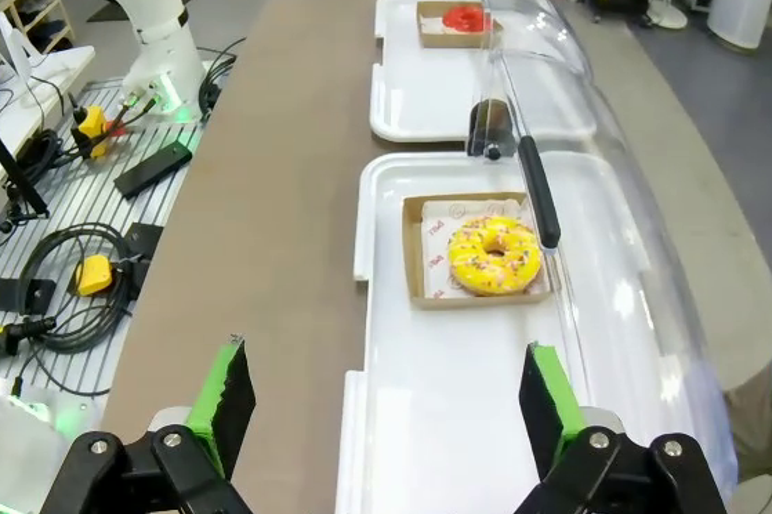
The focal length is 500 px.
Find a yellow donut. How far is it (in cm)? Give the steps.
Pixel: (485, 272)
Edge pixels: (449, 256), (540, 256)
Apparent span = 540 - 449 = 91 px
Real span ≈ 9.1 cm
Distance from the camera = focal length · real span / apparent span = 500 · 9.1 / 91 = 50.0 cm
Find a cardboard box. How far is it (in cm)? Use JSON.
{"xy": [410, 217], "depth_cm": 53.3}
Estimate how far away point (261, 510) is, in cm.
36.0
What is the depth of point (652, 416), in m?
0.369
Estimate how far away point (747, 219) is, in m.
1.548
